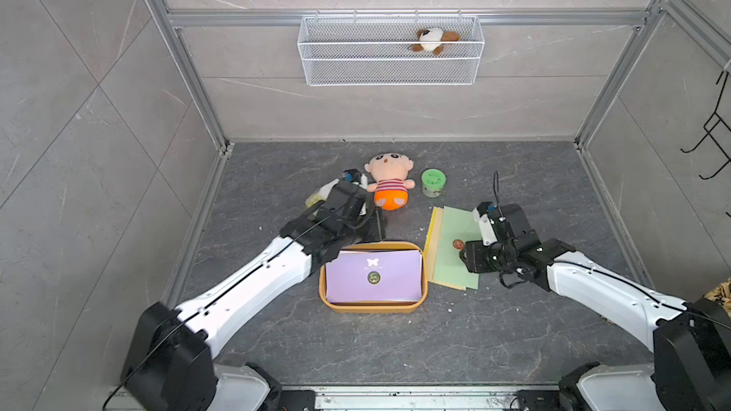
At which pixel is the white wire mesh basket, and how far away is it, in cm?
(416, 50), 90.0 cm
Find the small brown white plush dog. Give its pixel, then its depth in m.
(433, 40), 0.883 m
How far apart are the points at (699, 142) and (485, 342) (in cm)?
62.9
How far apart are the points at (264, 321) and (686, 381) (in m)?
0.763
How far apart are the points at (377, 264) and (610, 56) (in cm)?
84.2
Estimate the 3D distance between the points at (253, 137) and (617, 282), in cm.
108.9
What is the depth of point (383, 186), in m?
1.037
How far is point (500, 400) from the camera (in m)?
0.766
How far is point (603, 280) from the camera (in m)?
0.538
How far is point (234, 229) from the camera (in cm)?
102.6
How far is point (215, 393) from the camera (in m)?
0.460
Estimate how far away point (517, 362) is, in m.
0.810
